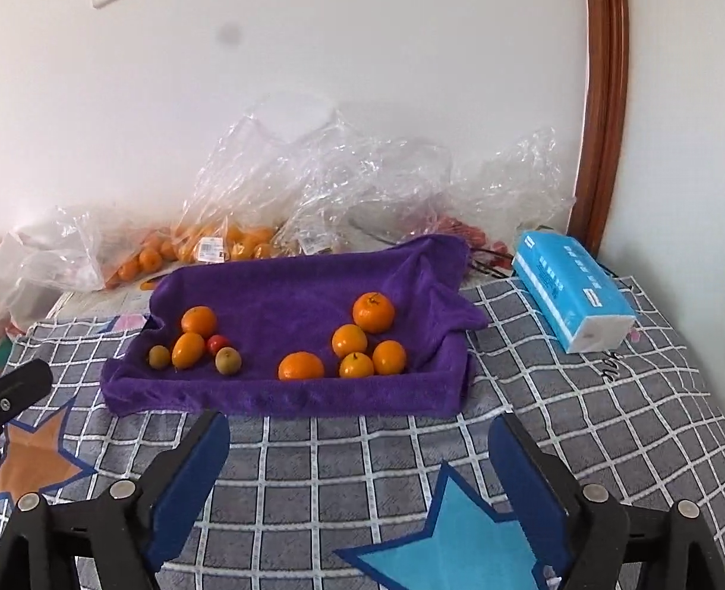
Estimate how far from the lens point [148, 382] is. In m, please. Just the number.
0.292
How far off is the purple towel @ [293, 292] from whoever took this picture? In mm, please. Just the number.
446
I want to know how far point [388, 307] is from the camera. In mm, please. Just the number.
370
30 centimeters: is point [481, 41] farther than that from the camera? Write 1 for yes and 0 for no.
1
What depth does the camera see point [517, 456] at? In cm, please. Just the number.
8.6
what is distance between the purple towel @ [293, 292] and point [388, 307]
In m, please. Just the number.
0.136
